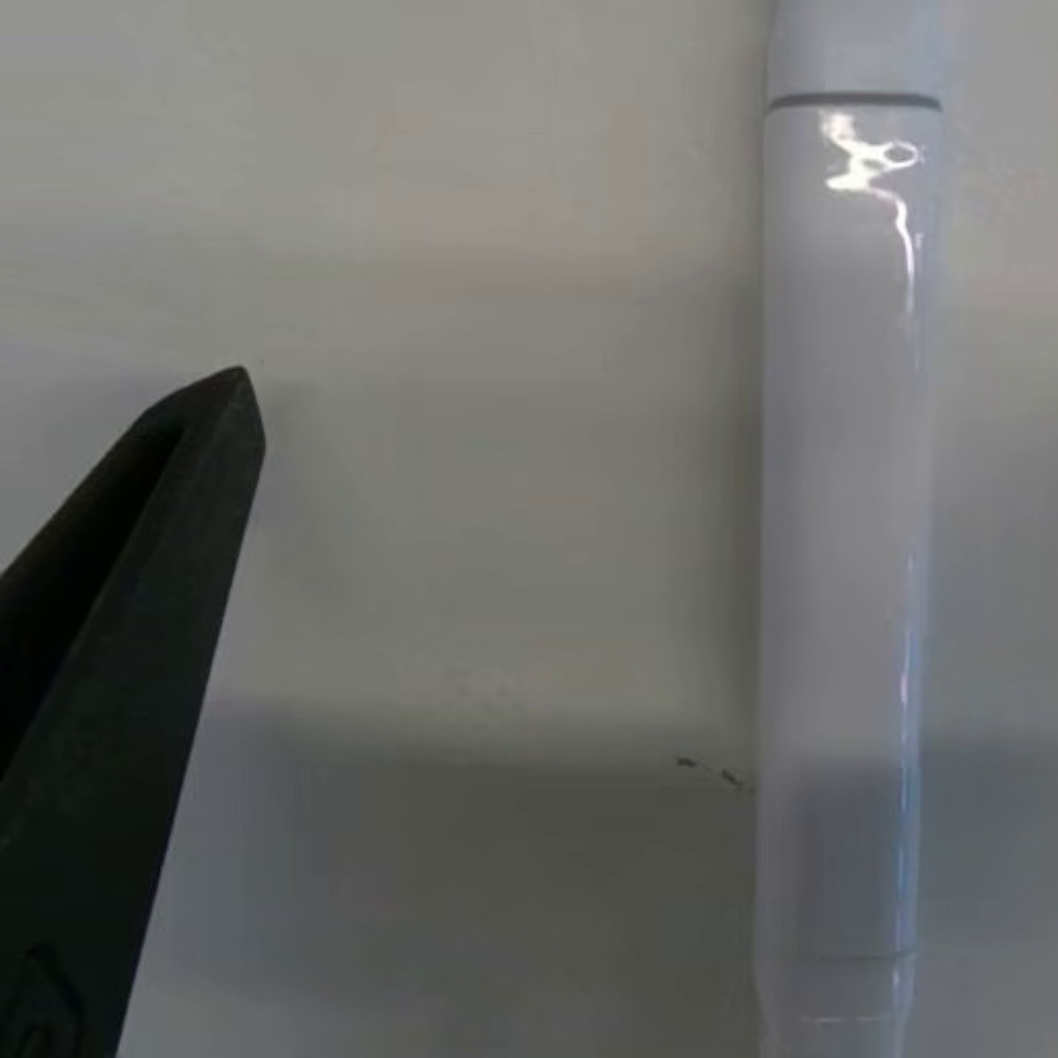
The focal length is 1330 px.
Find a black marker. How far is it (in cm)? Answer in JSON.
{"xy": [844, 538], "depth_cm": 12.7}
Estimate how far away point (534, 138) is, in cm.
13.4
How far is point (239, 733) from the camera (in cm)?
13.8
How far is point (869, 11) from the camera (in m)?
0.122
